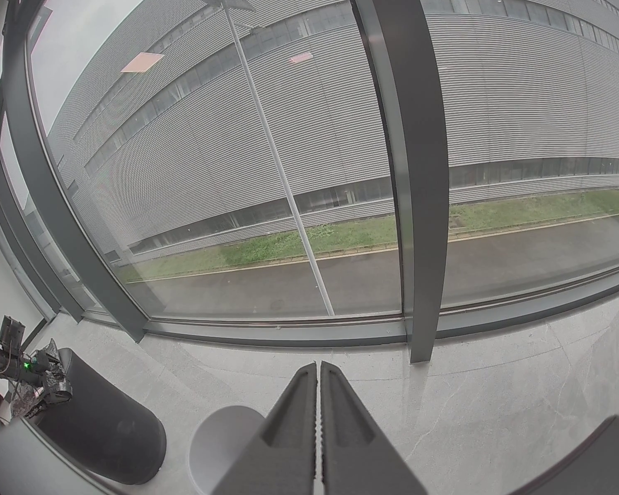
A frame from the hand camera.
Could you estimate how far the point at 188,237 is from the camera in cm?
The camera is 68.0 cm from the point at 188,237.

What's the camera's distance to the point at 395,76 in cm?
That's 23.3 cm.

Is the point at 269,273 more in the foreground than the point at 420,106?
no

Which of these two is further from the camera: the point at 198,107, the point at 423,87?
Farther: the point at 198,107

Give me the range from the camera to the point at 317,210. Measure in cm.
Estimated at 55.0 cm.

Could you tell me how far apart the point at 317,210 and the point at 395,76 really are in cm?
Straight line: 35.9 cm.

